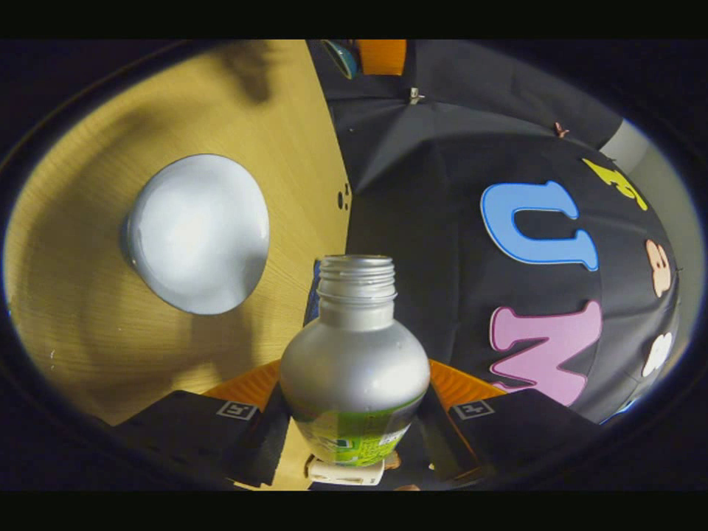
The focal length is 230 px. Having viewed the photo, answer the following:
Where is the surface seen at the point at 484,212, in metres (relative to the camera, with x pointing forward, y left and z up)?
(0.437, -0.303, 0.147)

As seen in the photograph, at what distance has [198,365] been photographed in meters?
0.112

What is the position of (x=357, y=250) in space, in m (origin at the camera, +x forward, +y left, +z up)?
(0.543, -0.008, 0.042)

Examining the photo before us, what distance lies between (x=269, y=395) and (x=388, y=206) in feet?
1.795

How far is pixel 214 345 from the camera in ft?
0.442

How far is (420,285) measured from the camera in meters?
0.451

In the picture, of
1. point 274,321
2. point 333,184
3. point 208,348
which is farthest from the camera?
point 333,184

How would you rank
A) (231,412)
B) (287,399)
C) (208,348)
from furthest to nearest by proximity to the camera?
(208,348) → (287,399) → (231,412)

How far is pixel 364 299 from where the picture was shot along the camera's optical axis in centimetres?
8.4

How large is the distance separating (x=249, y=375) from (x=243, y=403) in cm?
3.1

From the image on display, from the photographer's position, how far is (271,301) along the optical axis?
0.227 metres

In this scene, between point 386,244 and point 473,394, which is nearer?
point 473,394

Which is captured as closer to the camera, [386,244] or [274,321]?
[274,321]

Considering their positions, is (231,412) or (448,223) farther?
(448,223)

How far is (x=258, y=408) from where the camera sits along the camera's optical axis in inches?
2.57

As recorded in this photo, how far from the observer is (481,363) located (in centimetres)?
34.0

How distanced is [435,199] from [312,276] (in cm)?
37.7

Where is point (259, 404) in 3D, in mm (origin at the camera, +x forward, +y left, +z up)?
(71, 42, -67)

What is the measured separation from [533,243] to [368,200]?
45.0cm

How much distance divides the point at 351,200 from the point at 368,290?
22.64 inches

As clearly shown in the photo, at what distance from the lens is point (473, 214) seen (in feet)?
1.492

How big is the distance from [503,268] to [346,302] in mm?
446

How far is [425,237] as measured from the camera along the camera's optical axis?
1.595 feet
